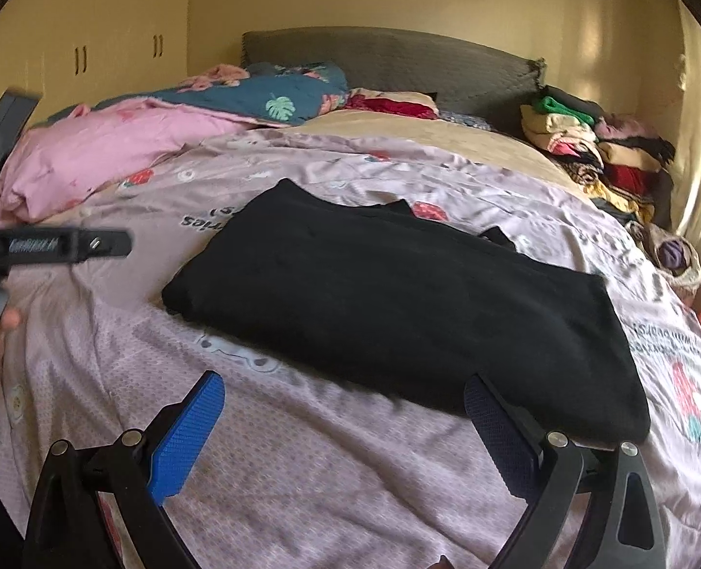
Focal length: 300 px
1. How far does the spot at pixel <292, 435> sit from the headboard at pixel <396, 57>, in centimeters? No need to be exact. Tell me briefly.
211 centimeters or so.
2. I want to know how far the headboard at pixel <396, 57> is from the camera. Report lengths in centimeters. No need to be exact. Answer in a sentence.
I'd say 152 centimeters.
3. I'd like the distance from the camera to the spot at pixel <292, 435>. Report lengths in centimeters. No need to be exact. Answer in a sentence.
Its depth is about 15 centimeters.
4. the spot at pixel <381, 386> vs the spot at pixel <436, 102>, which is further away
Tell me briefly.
Farther: the spot at pixel <436, 102>
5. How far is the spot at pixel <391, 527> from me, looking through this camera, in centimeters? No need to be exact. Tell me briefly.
Somewhere near 11 centimeters.
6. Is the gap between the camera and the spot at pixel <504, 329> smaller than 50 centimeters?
yep
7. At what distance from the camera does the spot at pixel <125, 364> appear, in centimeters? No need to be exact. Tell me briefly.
Maybe 17 centimeters.
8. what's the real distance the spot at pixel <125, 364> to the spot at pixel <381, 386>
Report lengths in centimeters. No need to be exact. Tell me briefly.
Close to 19 centimeters.
